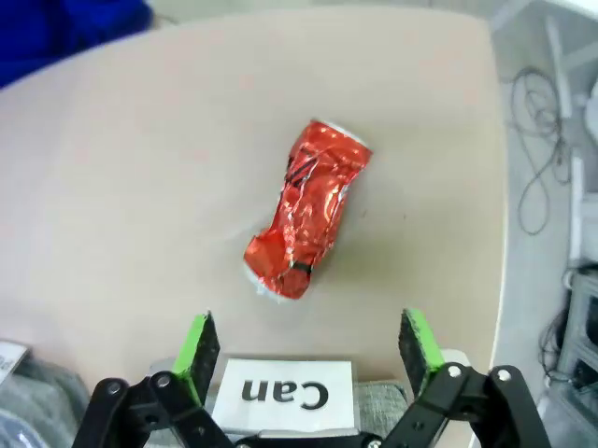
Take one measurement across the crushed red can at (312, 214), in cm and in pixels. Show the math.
Actual size ≈ 4.5 cm
Endpoints: (279, 200), (337, 226)
Apparent size = sqrt((337 - 279)^2 + (226 - 200)^2) = 64 px
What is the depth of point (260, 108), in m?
0.260
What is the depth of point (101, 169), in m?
0.276
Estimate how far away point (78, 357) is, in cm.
30.6
